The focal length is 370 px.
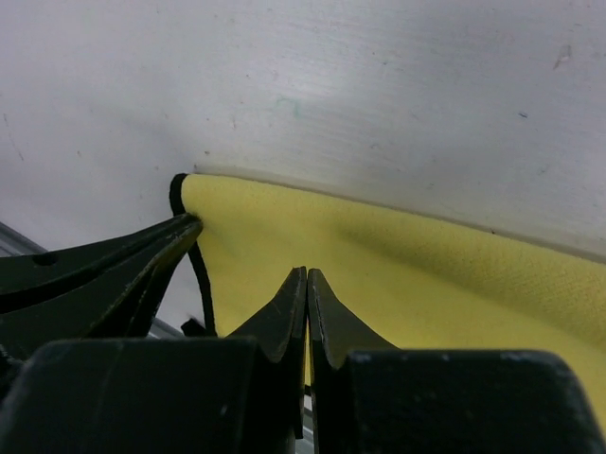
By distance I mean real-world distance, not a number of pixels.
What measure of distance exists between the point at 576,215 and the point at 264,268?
15.7 centimetres

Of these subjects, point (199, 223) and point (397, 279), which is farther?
point (199, 223)

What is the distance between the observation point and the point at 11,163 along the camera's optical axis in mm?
345

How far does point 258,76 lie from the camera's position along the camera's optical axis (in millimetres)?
175

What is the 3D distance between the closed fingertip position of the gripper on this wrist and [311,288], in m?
0.028

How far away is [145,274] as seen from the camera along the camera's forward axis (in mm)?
179

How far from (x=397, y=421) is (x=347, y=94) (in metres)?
0.148

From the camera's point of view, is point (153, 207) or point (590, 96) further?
point (153, 207)

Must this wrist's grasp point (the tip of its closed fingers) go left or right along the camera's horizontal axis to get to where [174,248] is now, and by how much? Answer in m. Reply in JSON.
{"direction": "left", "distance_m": 0.072}

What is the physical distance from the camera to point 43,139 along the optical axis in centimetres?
29.8

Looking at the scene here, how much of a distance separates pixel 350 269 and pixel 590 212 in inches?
4.10

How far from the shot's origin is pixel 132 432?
2.9cm

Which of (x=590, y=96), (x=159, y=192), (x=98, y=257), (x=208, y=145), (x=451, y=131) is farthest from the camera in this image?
(x=159, y=192)

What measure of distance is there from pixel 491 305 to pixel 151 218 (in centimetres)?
23.0

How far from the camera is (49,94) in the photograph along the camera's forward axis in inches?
10.42

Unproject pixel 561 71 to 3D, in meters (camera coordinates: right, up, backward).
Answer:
(0.081, 0.052, -0.119)

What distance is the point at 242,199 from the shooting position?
0.203m

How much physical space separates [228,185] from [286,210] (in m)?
0.037

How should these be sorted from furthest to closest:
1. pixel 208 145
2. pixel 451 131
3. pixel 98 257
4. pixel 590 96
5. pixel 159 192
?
pixel 159 192, pixel 208 145, pixel 98 257, pixel 451 131, pixel 590 96

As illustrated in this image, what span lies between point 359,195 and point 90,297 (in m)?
0.126

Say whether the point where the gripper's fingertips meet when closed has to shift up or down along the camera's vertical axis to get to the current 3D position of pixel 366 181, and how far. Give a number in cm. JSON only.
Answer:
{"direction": "up", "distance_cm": 4.2}

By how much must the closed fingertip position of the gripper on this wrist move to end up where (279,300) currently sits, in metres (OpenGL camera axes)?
(-0.007, -0.001, 0.042)

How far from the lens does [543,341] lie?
0.162 meters

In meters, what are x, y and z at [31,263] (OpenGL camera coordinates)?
(-0.113, -0.012, -0.149)

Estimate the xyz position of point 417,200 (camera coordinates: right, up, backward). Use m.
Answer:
(0.047, 0.015, -0.165)

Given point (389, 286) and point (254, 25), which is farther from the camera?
point (389, 286)

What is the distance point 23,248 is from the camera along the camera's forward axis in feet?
1.392
